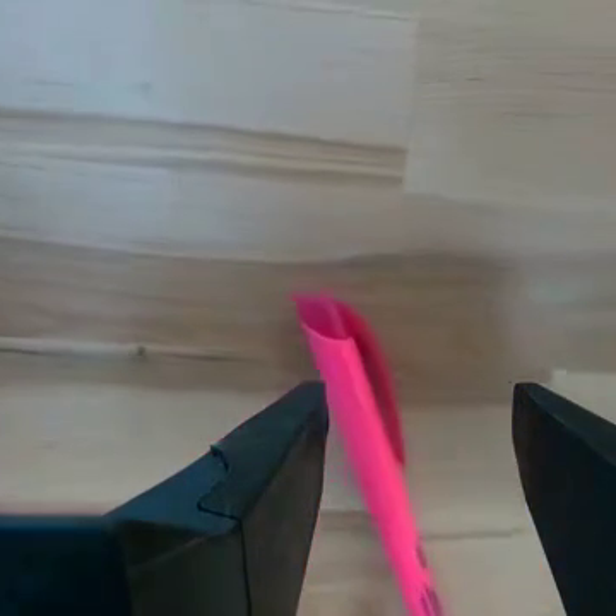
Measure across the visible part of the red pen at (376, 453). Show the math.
True size ≈ 1.5 cm
Edge pixels: (350, 462), (402, 445)
Size in the image = √((402 − 350)² + (462 − 445)²) = 55 px
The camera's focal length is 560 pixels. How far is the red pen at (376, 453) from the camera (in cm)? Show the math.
Depth = focal length × true size ÷ size in the image = 560 × 1.5 ÷ 55 = 15.3 cm
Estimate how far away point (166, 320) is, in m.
0.140
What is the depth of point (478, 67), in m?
0.138
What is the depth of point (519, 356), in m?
0.153
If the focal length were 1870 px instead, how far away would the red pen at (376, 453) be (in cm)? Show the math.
Depth = focal length × true size ÷ size in the image = 1870 × 1.5 ÷ 55 = 51.0 cm
